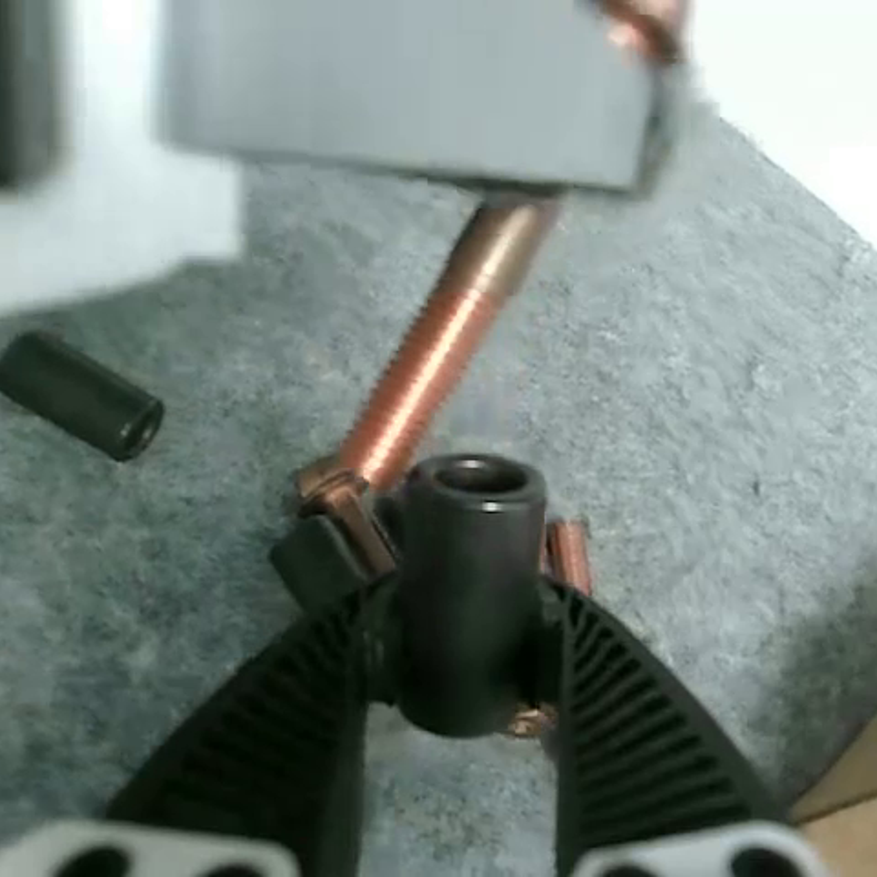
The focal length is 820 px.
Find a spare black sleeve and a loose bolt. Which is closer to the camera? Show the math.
Spare black sleeve: pixel (77, 393), depth ≈ 18.9 cm
Loose bolt: pixel (430, 359), depth ≈ 9.8 cm
Depths: 9.8 < 18.9
Answer: loose bolt
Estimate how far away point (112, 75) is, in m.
0.049
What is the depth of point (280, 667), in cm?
9.9
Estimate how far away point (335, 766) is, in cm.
8.6
